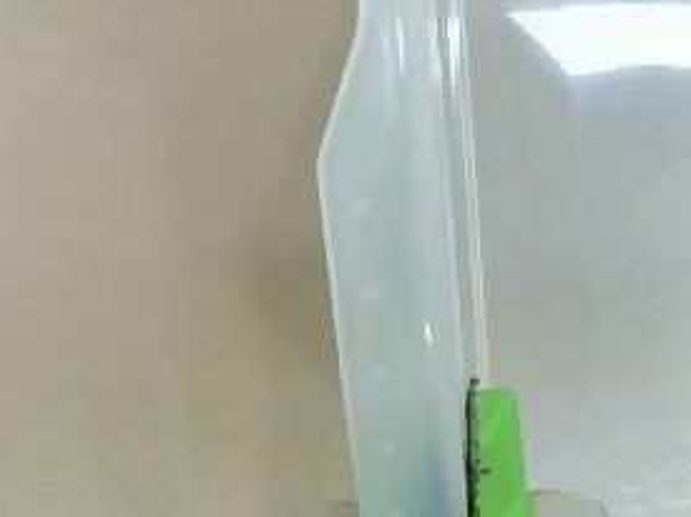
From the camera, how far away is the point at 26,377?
9.08 inches

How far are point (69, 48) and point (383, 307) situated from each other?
0.415 feet

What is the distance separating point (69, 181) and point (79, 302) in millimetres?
31

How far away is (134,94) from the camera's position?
0.651 ft

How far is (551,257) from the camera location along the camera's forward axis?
0.200m

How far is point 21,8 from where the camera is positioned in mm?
194

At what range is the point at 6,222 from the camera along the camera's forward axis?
0.215 meters

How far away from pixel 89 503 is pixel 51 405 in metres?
0.032

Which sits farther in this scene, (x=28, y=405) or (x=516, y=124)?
(x=28, y=405)

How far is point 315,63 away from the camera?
0.625ft

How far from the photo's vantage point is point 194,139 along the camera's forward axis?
0.658ft

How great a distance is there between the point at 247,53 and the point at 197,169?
0.096 feet

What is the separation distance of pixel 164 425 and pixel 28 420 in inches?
1.56

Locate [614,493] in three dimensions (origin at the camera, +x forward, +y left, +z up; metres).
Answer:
(0.216, -0.066, -0.060)

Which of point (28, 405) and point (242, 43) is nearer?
point (242, 43)

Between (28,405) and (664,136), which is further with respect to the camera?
(28,405)

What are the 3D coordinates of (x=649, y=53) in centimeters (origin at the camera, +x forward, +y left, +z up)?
(17.9, -6.3, 4.2)

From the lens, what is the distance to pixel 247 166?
7.92 inches

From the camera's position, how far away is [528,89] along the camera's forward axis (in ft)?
0.606

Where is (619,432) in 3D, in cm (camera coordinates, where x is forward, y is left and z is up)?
(21.2, -6.6, -4.3)

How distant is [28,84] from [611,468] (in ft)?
0.548
